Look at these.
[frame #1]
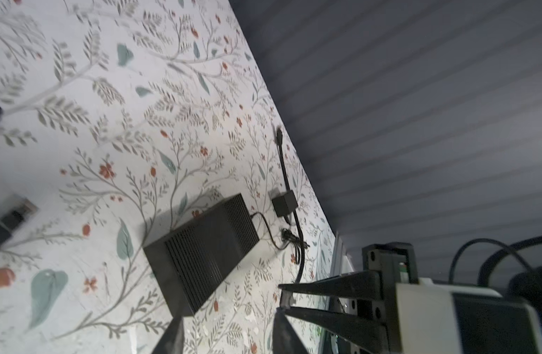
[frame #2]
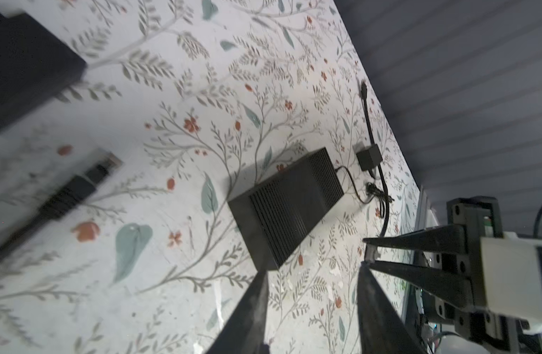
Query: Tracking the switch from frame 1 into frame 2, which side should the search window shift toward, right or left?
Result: Right
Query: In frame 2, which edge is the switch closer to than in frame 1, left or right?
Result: Right
